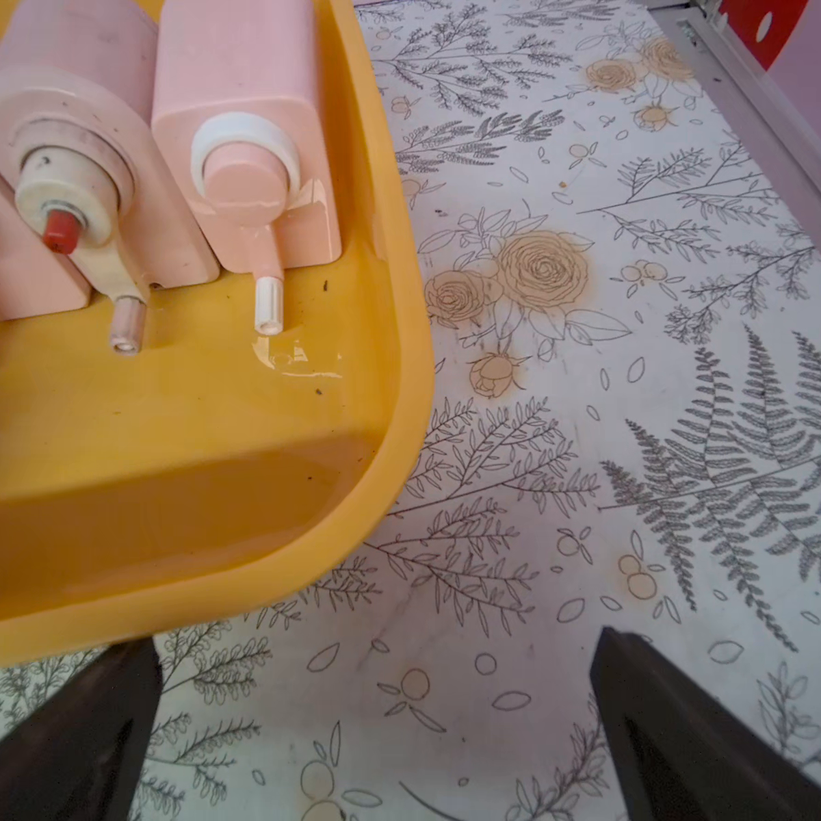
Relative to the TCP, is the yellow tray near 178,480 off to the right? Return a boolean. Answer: false
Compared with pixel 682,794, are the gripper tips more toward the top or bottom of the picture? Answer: top
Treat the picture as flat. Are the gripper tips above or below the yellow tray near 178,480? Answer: below
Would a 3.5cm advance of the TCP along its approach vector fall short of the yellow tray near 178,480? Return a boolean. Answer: true
